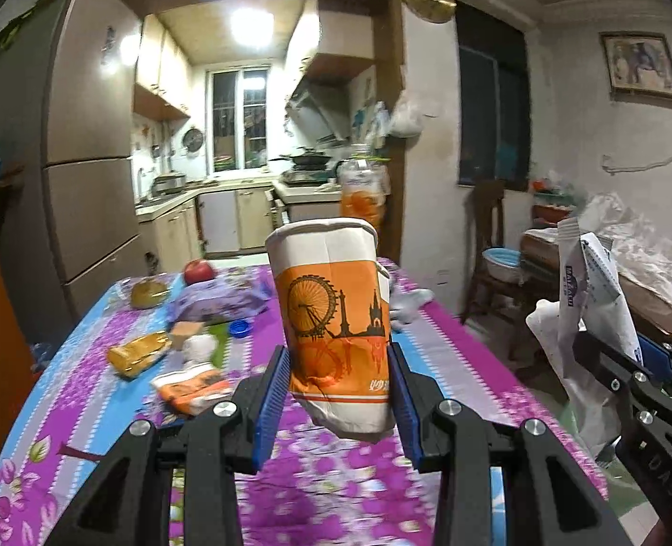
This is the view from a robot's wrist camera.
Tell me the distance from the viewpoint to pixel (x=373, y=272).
0.11 m from the camera.
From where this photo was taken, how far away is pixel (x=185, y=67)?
Roughly 2.20 m from the viewpoint.
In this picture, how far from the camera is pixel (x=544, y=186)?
Looks like 1.58 m.
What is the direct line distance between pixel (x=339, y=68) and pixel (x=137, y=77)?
Looks like 1.35 m.
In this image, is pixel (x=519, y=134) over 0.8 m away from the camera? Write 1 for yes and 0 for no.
1
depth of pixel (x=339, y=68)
Roughly 1.62 m.
